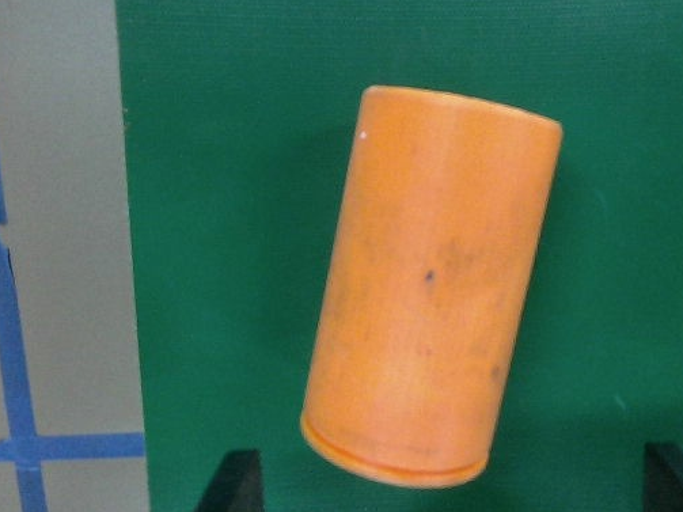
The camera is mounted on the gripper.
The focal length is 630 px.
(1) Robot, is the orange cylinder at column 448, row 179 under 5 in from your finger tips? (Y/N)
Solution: Y.
